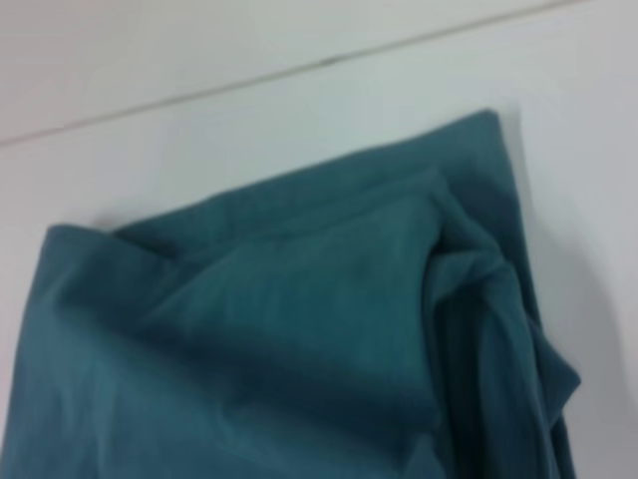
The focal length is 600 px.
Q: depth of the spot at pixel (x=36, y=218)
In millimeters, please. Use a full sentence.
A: The camera is separated from the spot at pixel (x=36, y=218) by 389 mm.
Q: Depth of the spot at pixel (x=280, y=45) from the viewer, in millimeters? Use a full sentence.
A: The image puts the spot at pixel (x=280, y=45) at a depth of 351 mm.
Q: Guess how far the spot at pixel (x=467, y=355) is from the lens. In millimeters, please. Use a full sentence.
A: From the lens, the spot at pixel (x=467, y=355) is about 255 mm away.
